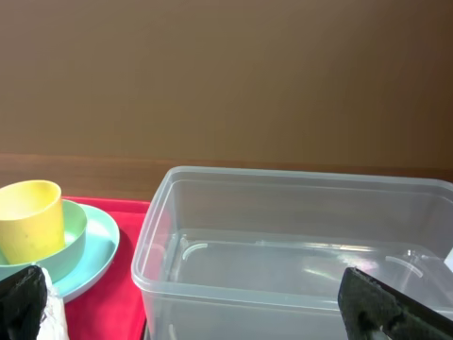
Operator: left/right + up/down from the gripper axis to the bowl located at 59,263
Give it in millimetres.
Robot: 135 millimetres to the left, 143 millimetres down
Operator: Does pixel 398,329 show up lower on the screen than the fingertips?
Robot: yes
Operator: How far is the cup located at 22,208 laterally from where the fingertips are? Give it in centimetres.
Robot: 17.9 centimetres to the left
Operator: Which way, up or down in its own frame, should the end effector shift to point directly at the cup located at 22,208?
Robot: down
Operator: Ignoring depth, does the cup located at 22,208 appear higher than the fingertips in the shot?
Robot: yes
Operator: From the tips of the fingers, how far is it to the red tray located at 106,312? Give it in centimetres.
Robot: about 23.9 centimetres
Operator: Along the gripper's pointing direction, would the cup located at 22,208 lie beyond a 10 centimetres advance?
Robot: yes
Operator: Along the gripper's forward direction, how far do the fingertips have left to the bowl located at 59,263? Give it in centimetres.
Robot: about 16.7 centimetres
